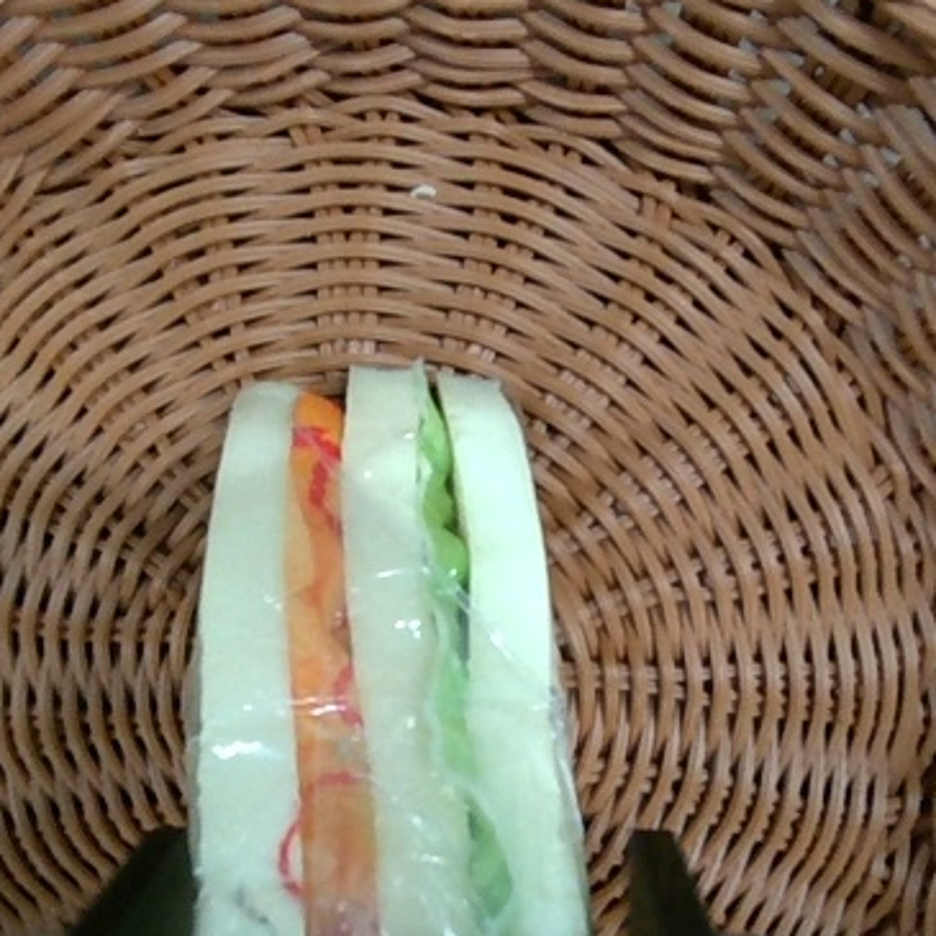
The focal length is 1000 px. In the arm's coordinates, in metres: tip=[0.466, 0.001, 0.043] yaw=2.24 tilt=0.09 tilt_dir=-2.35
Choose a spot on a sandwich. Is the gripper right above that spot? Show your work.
Sandwich: at (388, 742)
Going straight down, the gripper lands at: (417, 867)
Error right in the image ≈ 0.000 m
Error up in the image ≈ 0.031 m
Image right, in the arm's axes = (cos(yaw), sin(yaw)) = (cos(2.24), sin(2.24)) = (-0.620, 0.784)
Image up, in the arm's axes = (-sin(yaw), cos(yaw)) = (-0.784, -0.620)
Move = error right × image right + error up × image up = 0.000 × (-0.620, 0.784) + 0.031 × (-0.784, -0.620) = (-0.024, -0.019) m
Goal = tip + move = (0.466, 0.001) + (-0.024, -0.019) = (0.442, -0.018) m
Distance to move = √((-0.024)² + (-0.019)²) = 0.031 m
Lined up (within 0.02 m)? 0.031 ≥ 0.02, so no
